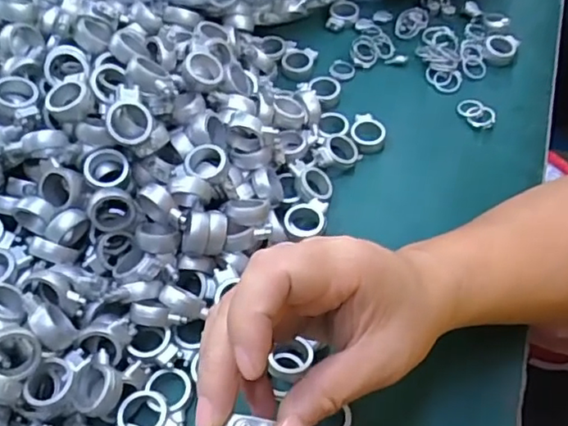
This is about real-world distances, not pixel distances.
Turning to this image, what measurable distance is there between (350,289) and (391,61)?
0.988 feet

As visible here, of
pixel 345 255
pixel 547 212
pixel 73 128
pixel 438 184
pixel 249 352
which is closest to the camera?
pixel 249 352

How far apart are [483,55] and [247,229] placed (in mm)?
261

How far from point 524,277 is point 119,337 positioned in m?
0.215

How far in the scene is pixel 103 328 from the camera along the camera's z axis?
12.12 inches

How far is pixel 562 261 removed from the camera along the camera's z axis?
0.945ft

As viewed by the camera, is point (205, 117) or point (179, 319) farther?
point (205, 117)

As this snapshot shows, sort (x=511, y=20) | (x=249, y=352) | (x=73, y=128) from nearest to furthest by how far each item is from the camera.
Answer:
(x=249, y=352) → (x=73, y=128) → (x=511, y=20)

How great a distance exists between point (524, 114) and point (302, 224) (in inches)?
7.72

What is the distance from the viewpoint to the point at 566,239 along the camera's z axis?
0.293m

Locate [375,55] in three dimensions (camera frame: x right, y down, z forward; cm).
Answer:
(7.6, -12.8, 47.2)

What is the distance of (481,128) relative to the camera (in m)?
0.426

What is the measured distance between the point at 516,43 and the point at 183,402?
37.7 centimetres

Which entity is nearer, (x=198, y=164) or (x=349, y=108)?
(x=198, y=164)

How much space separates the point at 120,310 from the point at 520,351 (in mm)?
231

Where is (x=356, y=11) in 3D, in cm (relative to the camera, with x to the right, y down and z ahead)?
(6.3, -17.0, 49.3)

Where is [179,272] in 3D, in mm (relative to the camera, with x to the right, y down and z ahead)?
(-61, 36, 340)

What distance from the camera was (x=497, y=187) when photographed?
1.315 feet

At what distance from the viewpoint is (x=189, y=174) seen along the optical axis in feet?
1.122

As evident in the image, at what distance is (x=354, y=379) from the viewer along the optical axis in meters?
0.225

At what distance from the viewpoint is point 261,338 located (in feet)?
0.652

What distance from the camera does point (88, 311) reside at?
1.059ft

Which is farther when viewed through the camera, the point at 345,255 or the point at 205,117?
the point at 205,117
